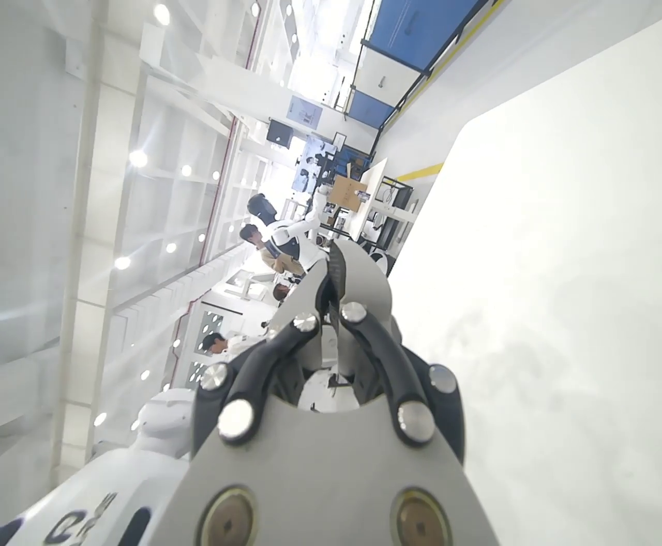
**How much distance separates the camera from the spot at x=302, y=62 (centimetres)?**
532.4 centimetres

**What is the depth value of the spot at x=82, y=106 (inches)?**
94.4 inches

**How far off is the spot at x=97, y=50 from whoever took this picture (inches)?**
92.3 inches

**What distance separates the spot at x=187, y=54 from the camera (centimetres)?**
292.4 centimetres

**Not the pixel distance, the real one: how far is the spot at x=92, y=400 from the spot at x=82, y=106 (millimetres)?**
3889 millimetres

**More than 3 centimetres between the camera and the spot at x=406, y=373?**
Yes

